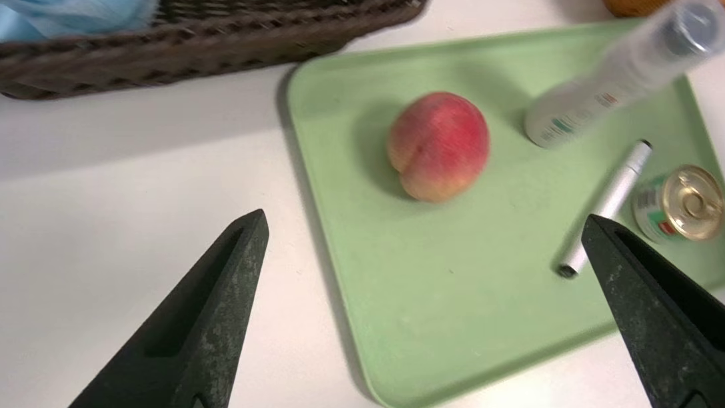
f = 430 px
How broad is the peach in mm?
Around 68 millimetres

